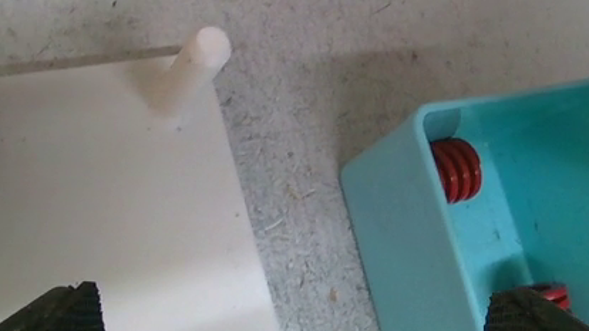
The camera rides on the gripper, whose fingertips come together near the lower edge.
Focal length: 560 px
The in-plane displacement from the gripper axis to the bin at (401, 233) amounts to 4 cm right and 5 cm down.
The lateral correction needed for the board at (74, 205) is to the left.
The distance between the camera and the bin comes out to 21 cm.
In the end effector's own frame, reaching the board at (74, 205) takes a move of 8 cm left, 4 cm down and 9 cm forward.
